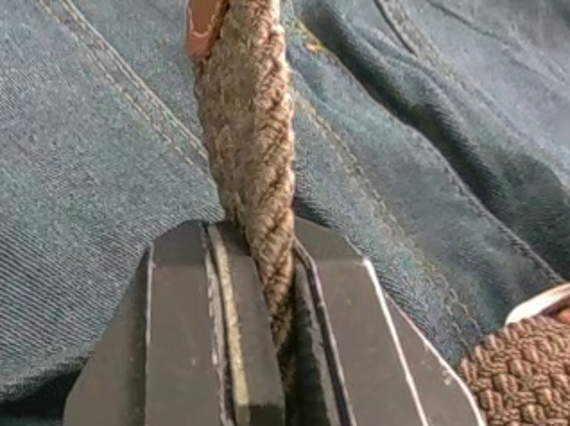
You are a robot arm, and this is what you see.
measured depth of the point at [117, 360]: 0.063 metres
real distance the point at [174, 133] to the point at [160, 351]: 0.139 metres
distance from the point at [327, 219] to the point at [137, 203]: 0.048 metres
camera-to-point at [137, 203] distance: 0.170 metres
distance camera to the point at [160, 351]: 0.062 metres
